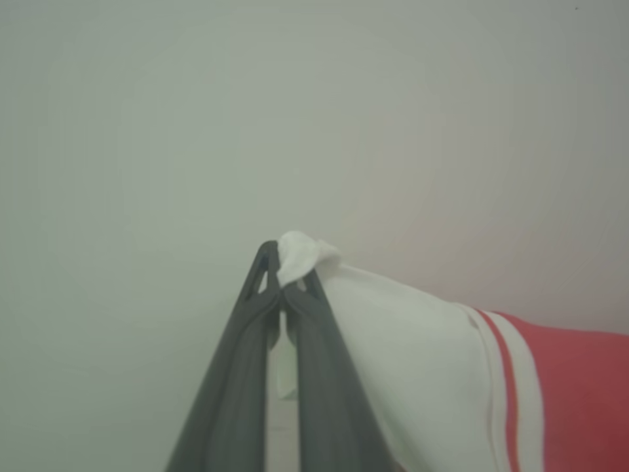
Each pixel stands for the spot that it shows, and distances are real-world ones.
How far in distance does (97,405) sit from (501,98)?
0.414 m

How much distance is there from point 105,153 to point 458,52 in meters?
0.277

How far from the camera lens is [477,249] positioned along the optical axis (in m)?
0.252

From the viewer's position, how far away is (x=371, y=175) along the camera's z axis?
0.232 meters

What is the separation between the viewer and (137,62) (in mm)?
201

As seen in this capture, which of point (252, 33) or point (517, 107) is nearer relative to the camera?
point (252, 33)

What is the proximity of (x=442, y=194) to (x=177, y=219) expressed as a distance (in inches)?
7.64

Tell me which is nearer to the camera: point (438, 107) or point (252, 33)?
point (252, 33)

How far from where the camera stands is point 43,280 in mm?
227

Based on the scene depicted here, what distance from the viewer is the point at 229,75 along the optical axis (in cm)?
20.8

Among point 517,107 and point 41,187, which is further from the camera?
point 517,107

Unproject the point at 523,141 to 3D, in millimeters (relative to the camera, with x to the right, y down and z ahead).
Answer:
(166, -75, 258)

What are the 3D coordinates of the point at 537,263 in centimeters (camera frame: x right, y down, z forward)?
(17.6, 2.2, 25.9)

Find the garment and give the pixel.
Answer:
[614, 393]

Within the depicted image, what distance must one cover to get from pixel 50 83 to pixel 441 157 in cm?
27.6

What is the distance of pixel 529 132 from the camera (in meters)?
0.261

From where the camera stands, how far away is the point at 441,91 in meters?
0.239

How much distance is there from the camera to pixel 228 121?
21.5cm
